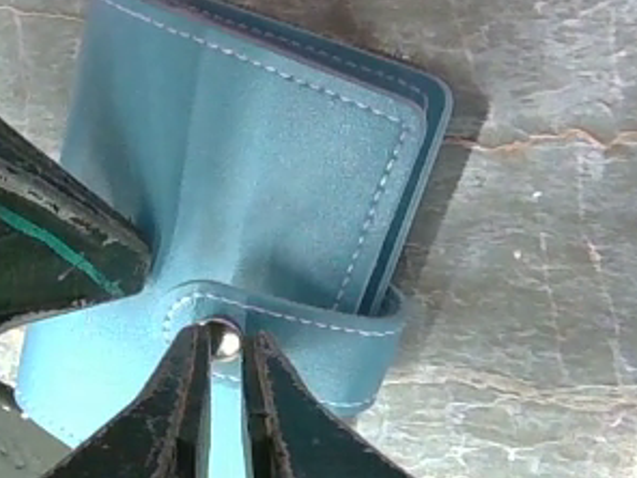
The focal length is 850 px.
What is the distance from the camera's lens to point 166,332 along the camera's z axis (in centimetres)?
17.3

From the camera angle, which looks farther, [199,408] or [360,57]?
[360,57]

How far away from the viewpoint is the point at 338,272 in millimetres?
155

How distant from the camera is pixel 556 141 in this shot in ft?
0.504

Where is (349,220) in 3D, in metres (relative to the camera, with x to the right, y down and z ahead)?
(0.005, -0.003, 0.151)

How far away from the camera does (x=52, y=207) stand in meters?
0.142

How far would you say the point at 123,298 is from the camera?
170 millimetres

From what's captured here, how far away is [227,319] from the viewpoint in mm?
159

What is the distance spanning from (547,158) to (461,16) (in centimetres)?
3.0

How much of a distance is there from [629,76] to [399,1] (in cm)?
4.2

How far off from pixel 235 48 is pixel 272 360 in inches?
2.34

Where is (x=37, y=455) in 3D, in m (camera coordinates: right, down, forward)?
(-0.077, 0.059, 0.224)

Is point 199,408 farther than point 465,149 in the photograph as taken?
No

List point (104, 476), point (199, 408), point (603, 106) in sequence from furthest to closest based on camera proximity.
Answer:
point (603, 106)
point (199, 408)
point (104, 476)

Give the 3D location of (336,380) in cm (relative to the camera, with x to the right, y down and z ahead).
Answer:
(0.3, 2.6, 15.8)

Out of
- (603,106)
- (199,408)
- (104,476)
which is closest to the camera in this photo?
(104,476)

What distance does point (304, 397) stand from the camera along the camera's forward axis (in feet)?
0.360

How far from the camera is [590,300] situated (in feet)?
0.517

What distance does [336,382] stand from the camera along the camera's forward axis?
15.9 cm

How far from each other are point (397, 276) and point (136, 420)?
0.269 ft

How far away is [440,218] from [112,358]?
0.076m

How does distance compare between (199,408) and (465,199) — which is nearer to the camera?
(199,408)

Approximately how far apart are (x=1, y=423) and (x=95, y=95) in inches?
4.28
